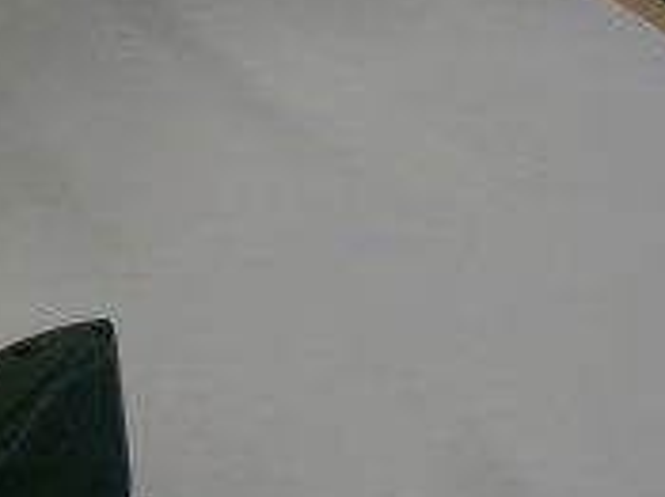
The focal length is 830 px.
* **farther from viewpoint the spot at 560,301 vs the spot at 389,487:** the spot at 560,301
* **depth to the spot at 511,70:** 376 mm
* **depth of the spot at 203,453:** 190 mm
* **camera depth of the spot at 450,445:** 204 mm
